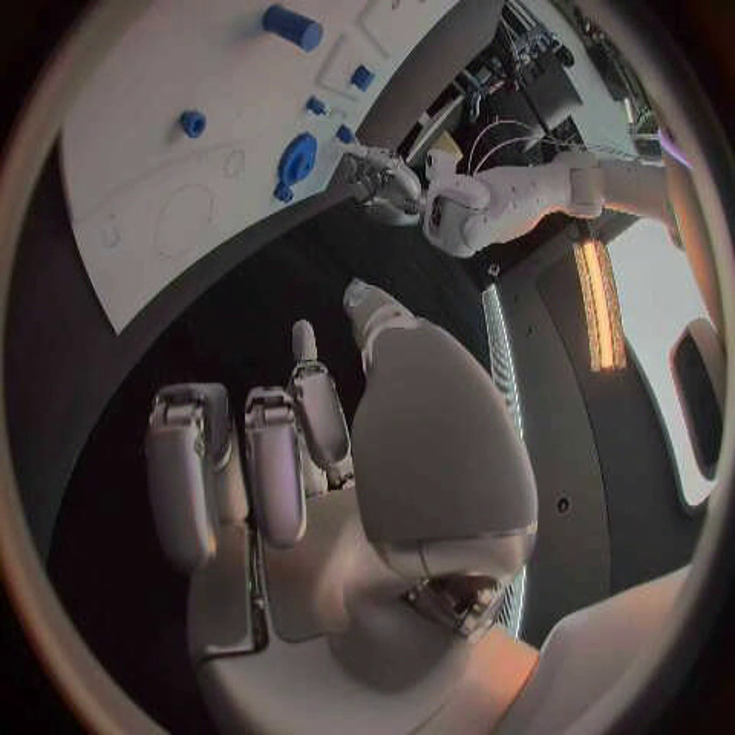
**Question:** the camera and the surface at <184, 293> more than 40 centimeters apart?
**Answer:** No

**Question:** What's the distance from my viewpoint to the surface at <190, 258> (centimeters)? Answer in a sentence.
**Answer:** The estimated depth of the surface at <190, 258> from the camera is 16.1 centimeters.

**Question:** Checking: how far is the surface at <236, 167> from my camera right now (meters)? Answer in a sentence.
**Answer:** The range from the camera to the surface at <236, 167> is 0.139 meters.

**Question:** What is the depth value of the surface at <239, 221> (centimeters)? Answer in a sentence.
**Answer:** The surface at <239, 221> sits 20.2 centimeters from the camera.

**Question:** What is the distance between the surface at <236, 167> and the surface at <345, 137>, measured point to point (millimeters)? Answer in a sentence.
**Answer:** From the surface at <236, 167> to the surface at <345, 137> it is 190 millimeters.

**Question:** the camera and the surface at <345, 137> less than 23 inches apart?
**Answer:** Yes

